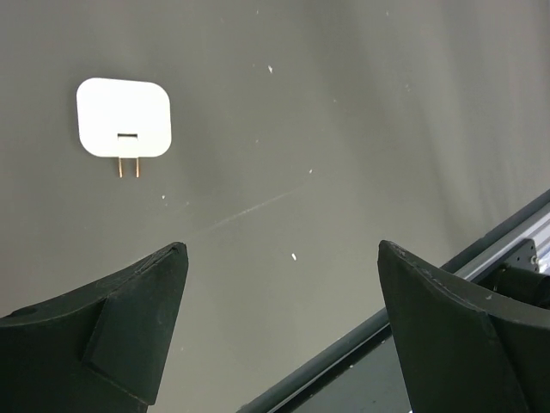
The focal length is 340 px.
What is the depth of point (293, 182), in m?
0.342
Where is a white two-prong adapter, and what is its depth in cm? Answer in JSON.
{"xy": [124, 120], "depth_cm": 25.4}
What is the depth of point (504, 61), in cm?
48.3
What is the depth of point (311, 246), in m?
0.358
